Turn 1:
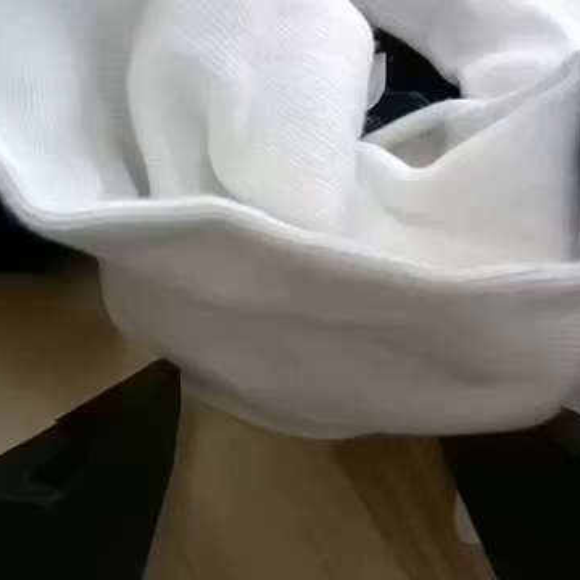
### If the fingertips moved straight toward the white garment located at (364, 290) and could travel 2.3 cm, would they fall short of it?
yes

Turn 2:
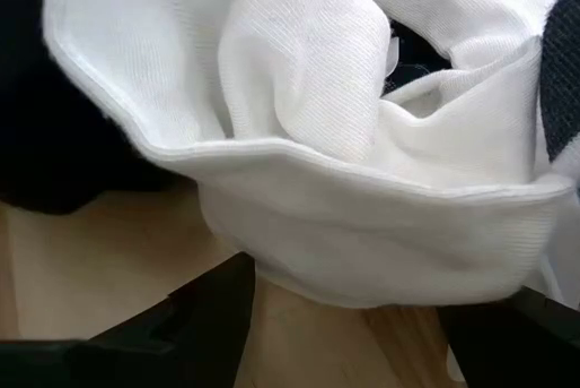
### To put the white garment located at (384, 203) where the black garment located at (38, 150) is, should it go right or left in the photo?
left

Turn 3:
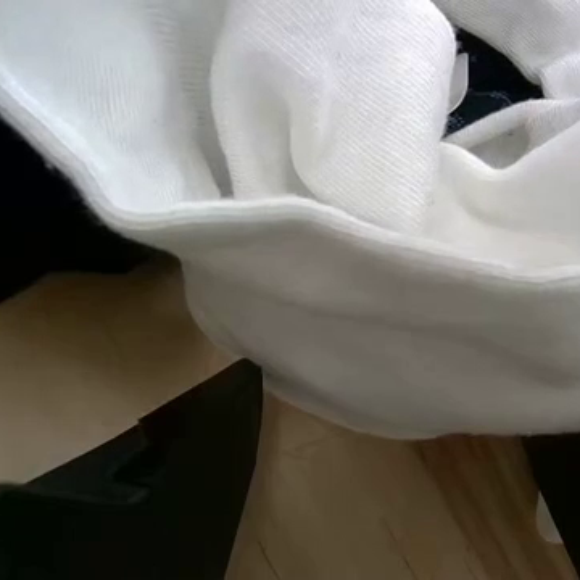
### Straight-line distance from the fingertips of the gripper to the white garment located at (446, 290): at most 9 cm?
yes

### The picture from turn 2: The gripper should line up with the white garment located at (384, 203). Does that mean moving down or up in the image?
up

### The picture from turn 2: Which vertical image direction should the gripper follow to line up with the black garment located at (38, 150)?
up

